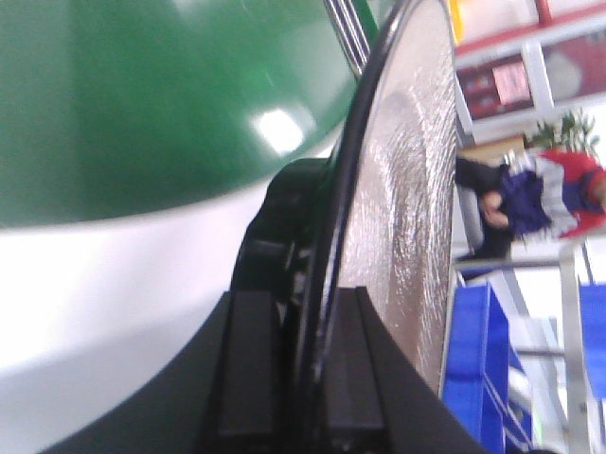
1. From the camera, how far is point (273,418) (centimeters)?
7.0 centimeters
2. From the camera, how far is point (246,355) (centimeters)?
8.4 centimeters
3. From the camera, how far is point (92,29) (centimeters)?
27.2 centimeters
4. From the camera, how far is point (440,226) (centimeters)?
25.1 centimeters
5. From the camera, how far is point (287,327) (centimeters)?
9.1 centimeters
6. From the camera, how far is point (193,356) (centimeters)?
8.0 centimeters
